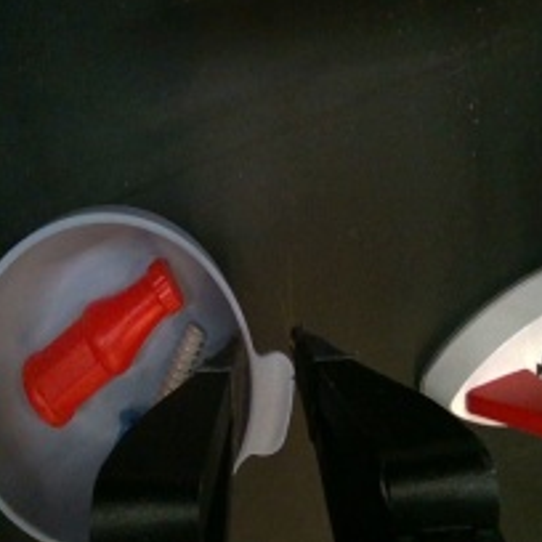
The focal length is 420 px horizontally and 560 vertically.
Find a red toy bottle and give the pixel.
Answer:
(104, 352)

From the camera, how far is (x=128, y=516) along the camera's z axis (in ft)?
0.22

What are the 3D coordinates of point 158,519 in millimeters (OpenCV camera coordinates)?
(-19, 31, 68)

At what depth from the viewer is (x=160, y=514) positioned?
6.8 centimetres

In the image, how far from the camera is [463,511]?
0.07m

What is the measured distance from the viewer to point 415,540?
7.1 cm

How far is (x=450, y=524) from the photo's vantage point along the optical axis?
0.237ft

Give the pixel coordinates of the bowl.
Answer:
(73,373)

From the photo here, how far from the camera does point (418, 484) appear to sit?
7.2cm

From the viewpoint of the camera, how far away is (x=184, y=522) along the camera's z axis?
68 millimetres

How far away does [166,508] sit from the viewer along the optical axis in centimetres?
6.9
